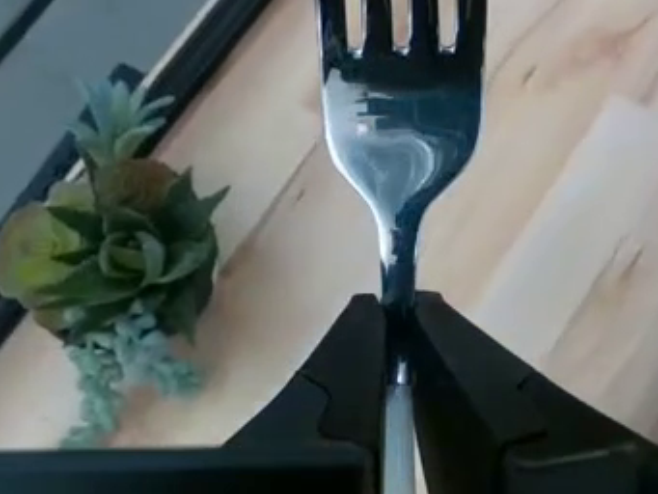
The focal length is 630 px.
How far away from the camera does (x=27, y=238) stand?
0.312 m

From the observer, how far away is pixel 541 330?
1.018 ft

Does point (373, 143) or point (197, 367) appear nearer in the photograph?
point (373, 143)

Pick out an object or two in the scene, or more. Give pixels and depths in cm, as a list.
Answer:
- fork [394, 151]: 9.7 cm

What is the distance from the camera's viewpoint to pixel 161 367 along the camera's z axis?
305 mm

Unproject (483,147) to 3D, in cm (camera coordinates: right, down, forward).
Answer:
(8.7, -5.6, 34.8)

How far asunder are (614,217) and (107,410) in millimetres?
285

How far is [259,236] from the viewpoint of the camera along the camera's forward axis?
14.54 inches

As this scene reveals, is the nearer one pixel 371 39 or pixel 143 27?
pixel 371 39

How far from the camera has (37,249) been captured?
30.9 cm

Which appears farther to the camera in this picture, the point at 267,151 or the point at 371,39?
the point at 267,151

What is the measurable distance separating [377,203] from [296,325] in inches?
9.94

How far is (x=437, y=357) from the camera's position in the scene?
3.18 inches

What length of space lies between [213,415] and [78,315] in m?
0.091

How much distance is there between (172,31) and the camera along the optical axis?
1.591 meters

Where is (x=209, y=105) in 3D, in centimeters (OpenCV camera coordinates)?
(-7.9, -9.4, 41.0)

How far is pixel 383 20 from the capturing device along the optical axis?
94 mm

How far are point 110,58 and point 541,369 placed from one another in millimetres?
1582
